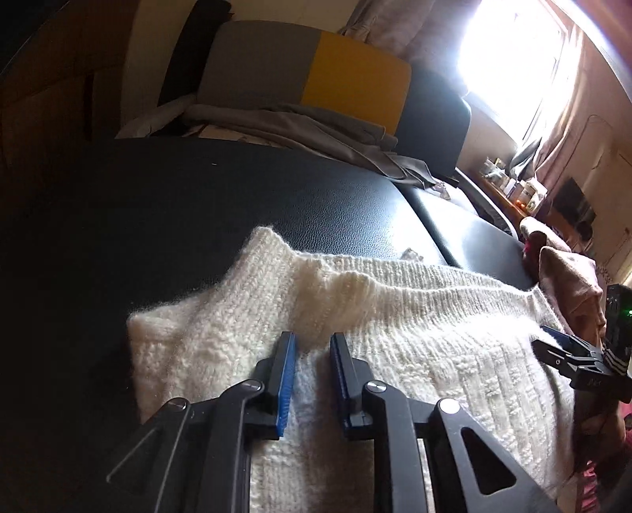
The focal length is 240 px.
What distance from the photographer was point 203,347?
0.356 ft

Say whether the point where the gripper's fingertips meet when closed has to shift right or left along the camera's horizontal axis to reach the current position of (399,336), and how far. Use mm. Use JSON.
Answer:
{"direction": "right", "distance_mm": 56}

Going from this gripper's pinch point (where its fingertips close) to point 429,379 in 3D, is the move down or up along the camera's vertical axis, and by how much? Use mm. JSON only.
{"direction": "down", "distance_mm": 30}

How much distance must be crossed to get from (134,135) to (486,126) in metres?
1.729

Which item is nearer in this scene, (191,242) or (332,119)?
(191,242)

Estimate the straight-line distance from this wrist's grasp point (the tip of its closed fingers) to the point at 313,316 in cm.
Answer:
1.3

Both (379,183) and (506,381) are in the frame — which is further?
(379,183)

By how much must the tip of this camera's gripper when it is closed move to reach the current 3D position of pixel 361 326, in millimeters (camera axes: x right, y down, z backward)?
(30, -3, -13)

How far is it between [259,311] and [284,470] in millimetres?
87

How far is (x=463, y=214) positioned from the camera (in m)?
0.439

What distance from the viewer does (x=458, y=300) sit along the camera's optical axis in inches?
7.05

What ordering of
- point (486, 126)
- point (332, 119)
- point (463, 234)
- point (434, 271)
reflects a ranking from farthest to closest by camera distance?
point (486, 126) → point (332, 119) → point (463, 234) → point (434, 271)

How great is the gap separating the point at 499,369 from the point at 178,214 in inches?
11.76

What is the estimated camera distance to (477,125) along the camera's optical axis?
1011mm

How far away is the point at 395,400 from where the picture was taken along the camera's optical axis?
0.074m

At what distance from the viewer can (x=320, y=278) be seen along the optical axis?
0.152 m

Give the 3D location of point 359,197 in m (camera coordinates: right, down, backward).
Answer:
(0.062, -0.101, -0.309)

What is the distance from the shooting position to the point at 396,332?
0.146 metres

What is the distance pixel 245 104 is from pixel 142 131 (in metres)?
0.424

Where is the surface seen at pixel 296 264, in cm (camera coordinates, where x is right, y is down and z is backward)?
(-1.1, -0.6, -16.2)

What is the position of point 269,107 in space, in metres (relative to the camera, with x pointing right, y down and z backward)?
(-0.148, -0.569, -0.683)

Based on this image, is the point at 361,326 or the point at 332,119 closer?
the point at 361,326

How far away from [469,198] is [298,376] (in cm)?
111.1

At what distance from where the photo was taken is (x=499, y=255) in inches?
14.75

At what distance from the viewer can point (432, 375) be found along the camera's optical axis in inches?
4.96

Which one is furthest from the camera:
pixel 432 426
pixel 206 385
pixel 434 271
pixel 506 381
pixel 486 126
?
pixel 486 126

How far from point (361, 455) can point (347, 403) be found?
0.123ft
